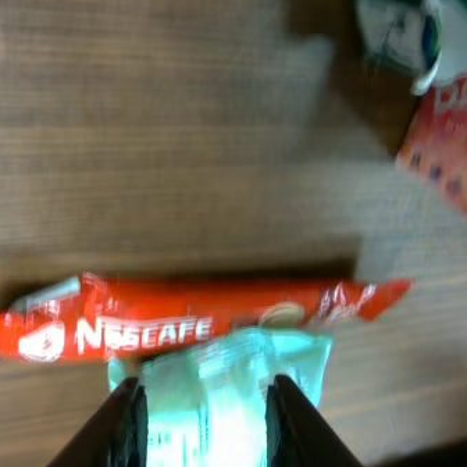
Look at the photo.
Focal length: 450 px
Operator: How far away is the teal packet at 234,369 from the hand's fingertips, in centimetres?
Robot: 6.4 cm
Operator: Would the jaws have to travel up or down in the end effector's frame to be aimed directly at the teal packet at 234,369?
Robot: down
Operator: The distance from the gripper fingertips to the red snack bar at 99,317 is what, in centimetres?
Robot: 5.6 cm
